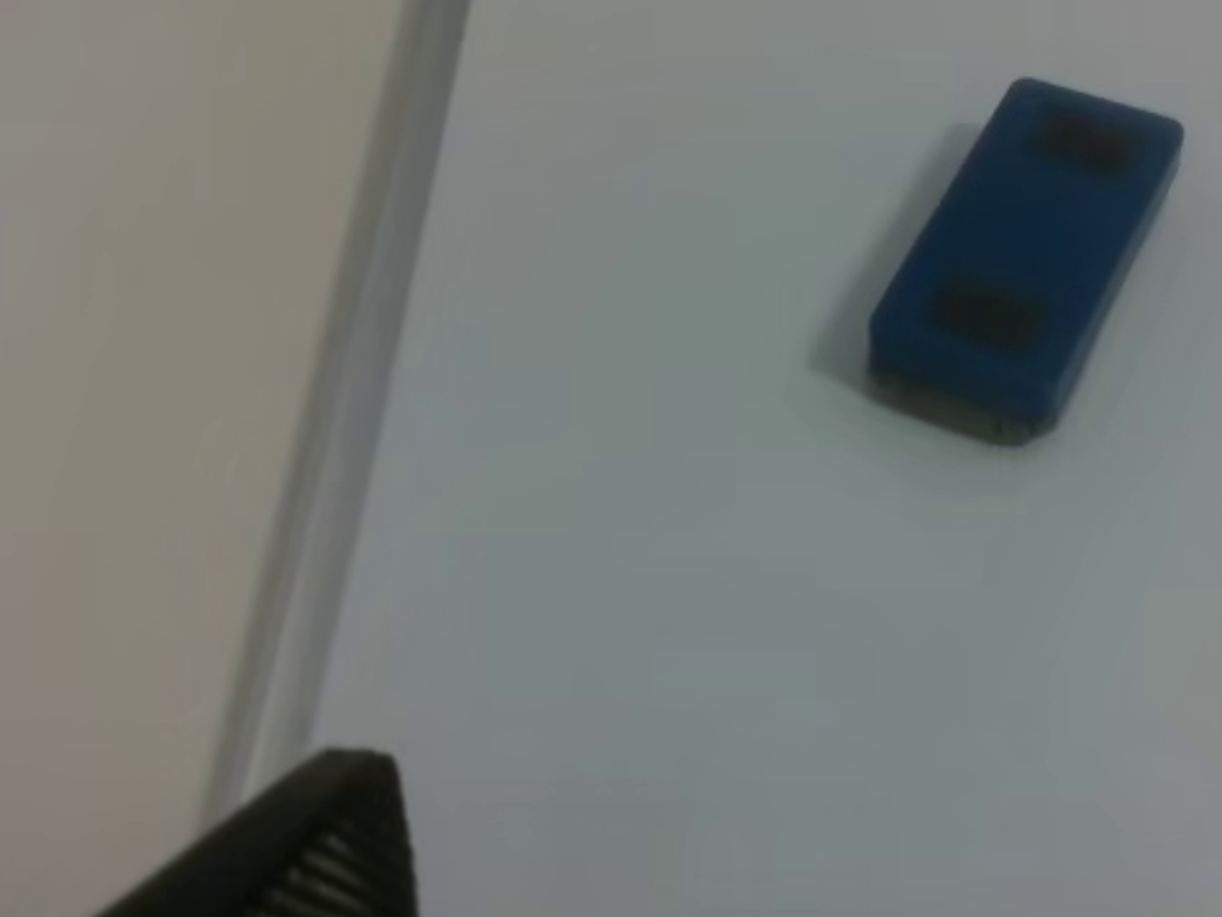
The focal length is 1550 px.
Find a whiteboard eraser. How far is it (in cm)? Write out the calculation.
Location: (1028, 259)
Edge pixels: (933, 213), (1112, 297)
Size in the image = √((1112 − 933)² + (297 − 213)²) = 198 px
Actual size ≈ 5.1 cm
Depth = focal length × actual size ÷ size in the image = 1550 × 5.1 ÷ 198 = 39.9 cm
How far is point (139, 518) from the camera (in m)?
0.394
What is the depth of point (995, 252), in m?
0.393
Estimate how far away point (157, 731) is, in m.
0.362
